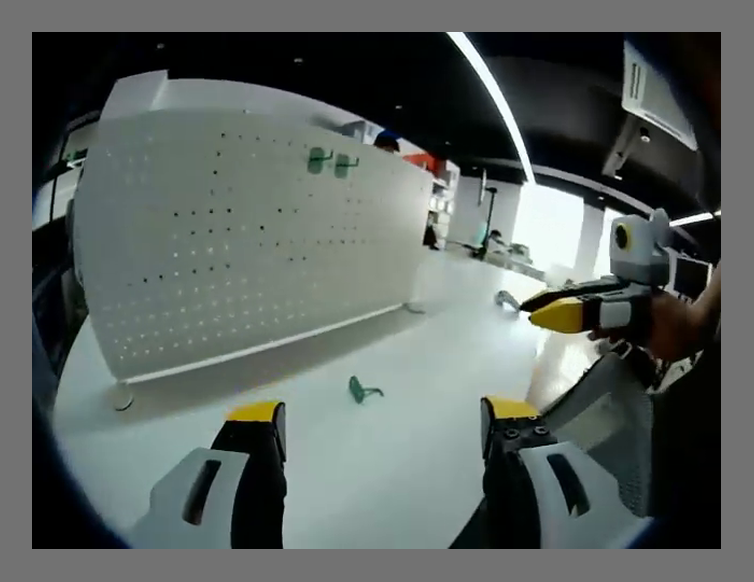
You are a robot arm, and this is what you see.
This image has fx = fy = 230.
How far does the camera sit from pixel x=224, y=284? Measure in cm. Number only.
26.8
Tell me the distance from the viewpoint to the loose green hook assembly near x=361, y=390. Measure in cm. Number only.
29.3
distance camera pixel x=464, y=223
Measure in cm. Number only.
477.2
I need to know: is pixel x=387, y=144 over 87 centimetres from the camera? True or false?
True
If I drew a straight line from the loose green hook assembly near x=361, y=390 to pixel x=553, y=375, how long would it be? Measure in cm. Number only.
42.5
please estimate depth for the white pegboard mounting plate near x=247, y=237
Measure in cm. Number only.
27.3
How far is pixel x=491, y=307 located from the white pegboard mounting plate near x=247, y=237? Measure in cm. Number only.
76.4
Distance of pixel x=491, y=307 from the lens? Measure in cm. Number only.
75.2
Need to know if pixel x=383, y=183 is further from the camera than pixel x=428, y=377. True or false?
True
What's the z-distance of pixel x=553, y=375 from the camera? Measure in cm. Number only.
37.9
